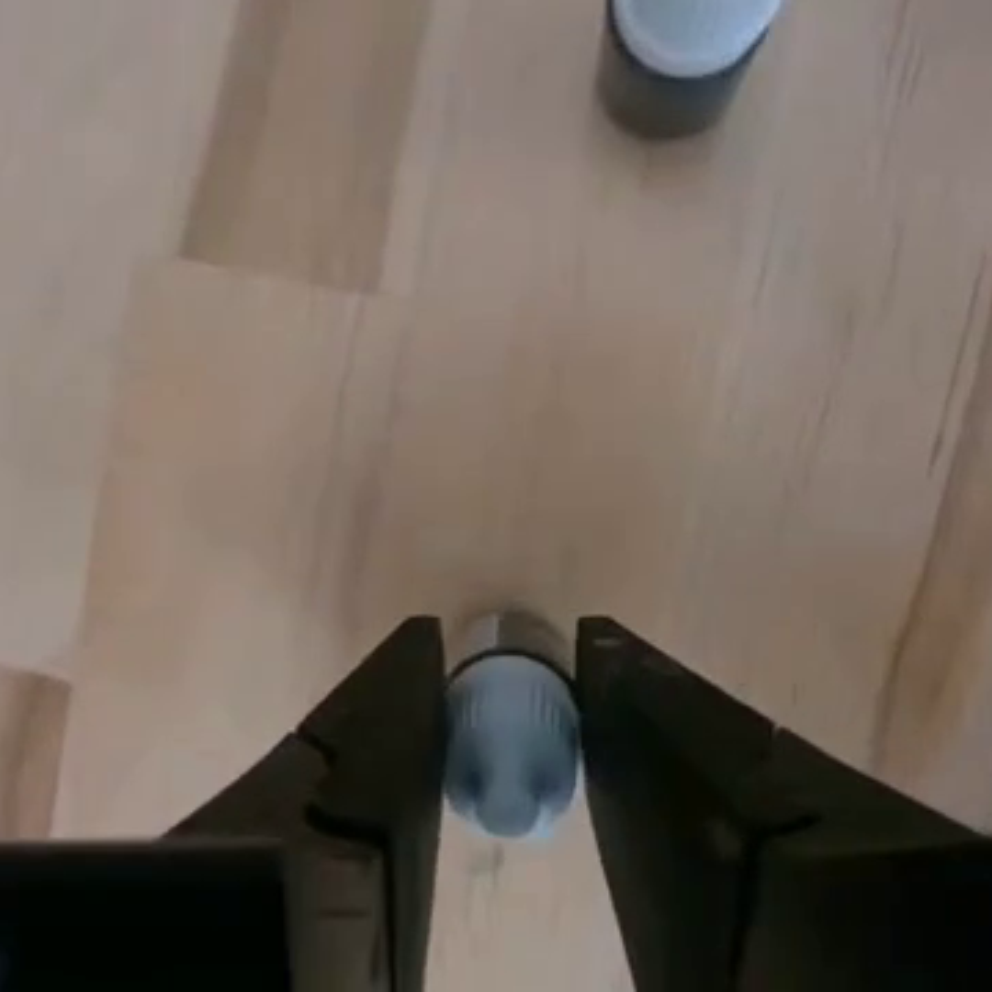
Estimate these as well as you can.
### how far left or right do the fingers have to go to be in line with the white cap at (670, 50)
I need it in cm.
right: 1.5 cm

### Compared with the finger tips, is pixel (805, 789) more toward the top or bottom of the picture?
bottom

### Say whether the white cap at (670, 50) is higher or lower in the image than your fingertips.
higher

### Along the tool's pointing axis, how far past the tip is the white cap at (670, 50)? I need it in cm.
1.1 cm

